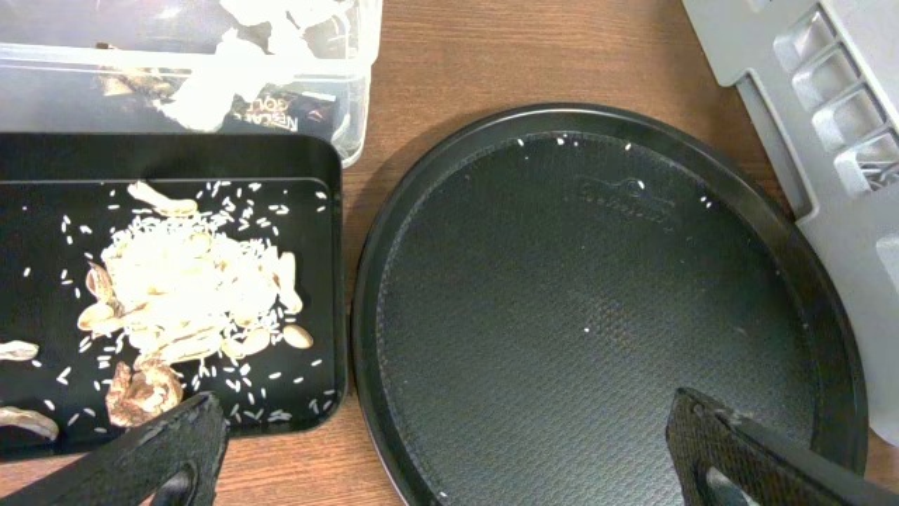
[INFO] gripper lateral delta to the black tray near (63, 170): Left 25.4 centimetres
[INFO] the black tray near (63, 170) offset from the jaw tips along pointing direction: 21.9 centimetres
